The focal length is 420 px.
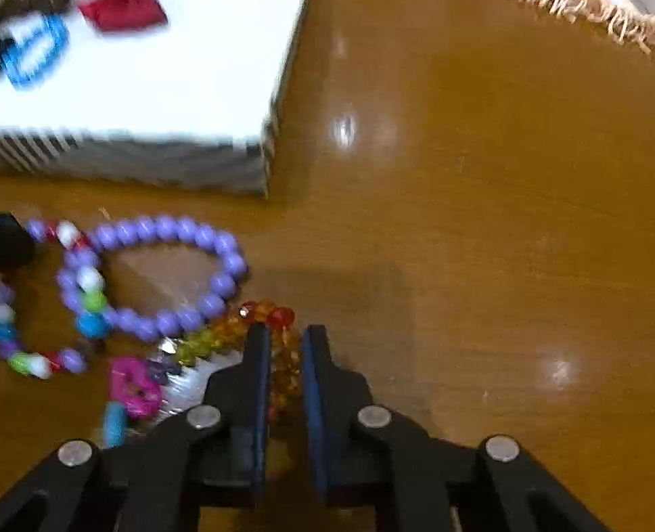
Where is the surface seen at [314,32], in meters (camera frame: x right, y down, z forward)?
(-0.005, -0.141, 0.223)

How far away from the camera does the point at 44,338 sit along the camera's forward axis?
144 millimetres

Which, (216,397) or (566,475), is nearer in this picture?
(216,397)

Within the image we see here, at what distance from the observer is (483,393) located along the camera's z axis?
0.146 metres

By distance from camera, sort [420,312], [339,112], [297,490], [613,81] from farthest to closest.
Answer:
[613,81] > [339,112] > [420,312] > [297,490]

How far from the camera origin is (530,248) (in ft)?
0.562

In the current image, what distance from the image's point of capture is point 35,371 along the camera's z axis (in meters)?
0.132

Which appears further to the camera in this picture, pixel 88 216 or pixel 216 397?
pixel 88 216

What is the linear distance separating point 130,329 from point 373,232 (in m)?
0.105

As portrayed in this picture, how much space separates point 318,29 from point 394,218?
13.8cm

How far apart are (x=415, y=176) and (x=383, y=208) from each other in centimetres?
2.4

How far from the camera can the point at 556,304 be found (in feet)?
0.529

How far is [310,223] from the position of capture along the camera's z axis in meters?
0.171

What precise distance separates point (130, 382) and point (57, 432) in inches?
1.68

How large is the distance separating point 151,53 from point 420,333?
0.217 metres

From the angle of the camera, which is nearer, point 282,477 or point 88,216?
point 282,477

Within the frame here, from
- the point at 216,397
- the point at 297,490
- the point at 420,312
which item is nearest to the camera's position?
the point at 216,397

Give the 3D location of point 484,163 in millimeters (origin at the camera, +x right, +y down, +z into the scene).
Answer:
(77, -48, 188)

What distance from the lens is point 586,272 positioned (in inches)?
6.60

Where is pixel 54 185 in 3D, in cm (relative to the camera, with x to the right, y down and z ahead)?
(-13.7, -3.8, 17.3)

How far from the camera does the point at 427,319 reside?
0.157 meters

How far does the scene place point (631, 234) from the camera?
177 mm

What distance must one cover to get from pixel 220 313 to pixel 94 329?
0.049 metres
